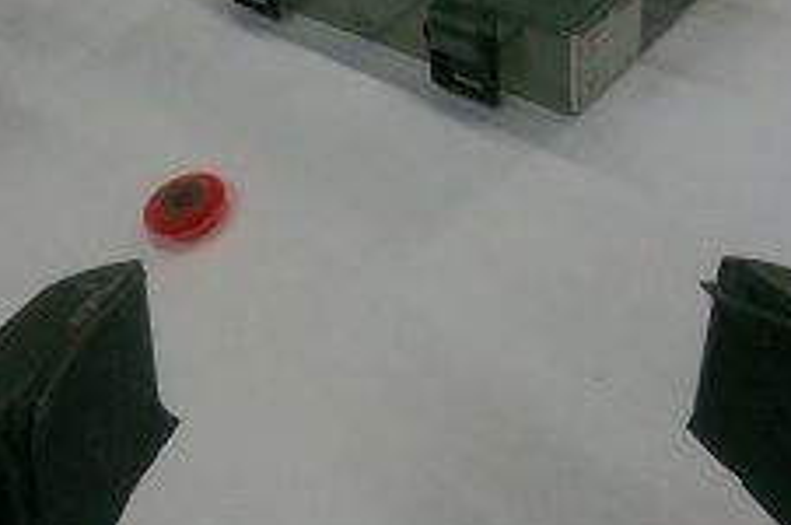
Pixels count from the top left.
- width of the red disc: 0.029 metres
